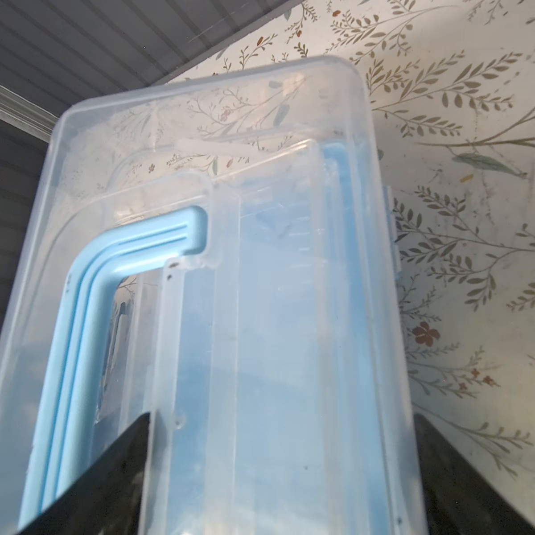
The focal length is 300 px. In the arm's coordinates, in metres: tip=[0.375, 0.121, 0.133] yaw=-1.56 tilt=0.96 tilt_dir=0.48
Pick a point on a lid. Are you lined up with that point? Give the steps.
Lid: pixel (170, 236)
Where the gripper would land, going straight down: (387, 403)
Offset right in the image: about -0.024 m
Offset up in the image: about 0.057 m
Image right, in the arm's axes = (cos(yaw), sin(yaw)) = (cos(-1.56), sin(-1.56)) = (0.011, -1.000)
Image up, in the arm's axes = (-sin(yaw), cos(yaw)) = (1.000, 0.011)
Move = offset right * image right + offset up * image up = -0.024 * (0.011, -1.000) + 0.057 * (1.000, 0.011) = (0.057, 0.025) m
Target = tip + move = (0.375, 0.121) + (0.057, 0.025) = (0.432, 0.146) m
Length of the move = sqrt(0.057^2 + 0.025^2) = 0.062 m
Lined up (within 0.02 m)? 0.062 >= 0.02, so no
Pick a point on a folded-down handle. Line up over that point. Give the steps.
Folded-down handle: pixel (131, 249)
Where the gripper would land, going straight down: (387, 403)
Offset right in the image: about -0.038 m
Offset up in the image: about 0.054 m
Image right, in the arm's axes = (cos(yaw), sin(yaw)) = (cos(-1.56), sin(-1.56)) = (0.011, -1.000)
Image up, in the arm's axes = (-sin(yaw), cos(yaw)) = (1.000, 0.011)
Move = offset right * image right + offset up * image up = -0.038 * (0.011, -1.000) + 0.054 * (1.000, 0.011) = (0.054, 0.039) m
Target = tip + move = (0.375, 0.121) + (0.054, 0.039) = (0.429, 0.160) m
Length of the move = sqrt(0.054^2 + 0.039^2) = 0.067 m
Lined up already (within 0.02 m)? 0.067 >= 0.02, so no
